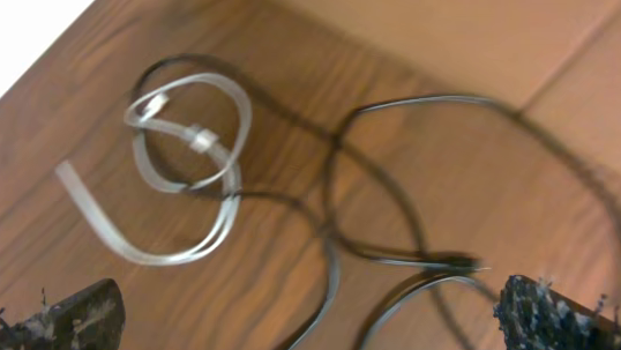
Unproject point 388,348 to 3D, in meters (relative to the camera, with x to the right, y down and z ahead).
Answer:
(0.055, 0.122, 0.261)

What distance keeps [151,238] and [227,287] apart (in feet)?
0.256

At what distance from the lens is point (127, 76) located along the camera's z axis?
36.2 cm

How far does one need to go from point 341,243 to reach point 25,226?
0.906 feet

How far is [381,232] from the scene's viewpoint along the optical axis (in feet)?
0.945

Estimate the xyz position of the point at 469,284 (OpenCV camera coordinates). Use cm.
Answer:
(11.5, 7.9, 26.9)

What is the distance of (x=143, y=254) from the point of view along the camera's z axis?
0.302 metres

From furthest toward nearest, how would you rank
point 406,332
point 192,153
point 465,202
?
point 192,153, point 465,202, point 406,332

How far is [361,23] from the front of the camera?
0.333 m

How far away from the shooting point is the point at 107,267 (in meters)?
0.302

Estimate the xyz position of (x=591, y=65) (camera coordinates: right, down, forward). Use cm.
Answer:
(18.6, -7.3, 25.1)

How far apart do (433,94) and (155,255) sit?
26.8 centimetres

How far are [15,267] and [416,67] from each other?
0.386 meters

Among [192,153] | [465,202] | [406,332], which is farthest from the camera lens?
[192,153]

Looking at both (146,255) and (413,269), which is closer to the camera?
(413,269)

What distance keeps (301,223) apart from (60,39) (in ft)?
1.057

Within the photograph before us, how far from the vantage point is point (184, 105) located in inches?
13.56

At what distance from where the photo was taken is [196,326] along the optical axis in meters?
0.280

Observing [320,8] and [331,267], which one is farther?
[320,8]

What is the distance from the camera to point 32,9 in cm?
34.7

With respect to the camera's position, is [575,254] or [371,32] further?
[371,32]

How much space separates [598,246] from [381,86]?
0.204 meters

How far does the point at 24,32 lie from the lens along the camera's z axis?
351 millimetres
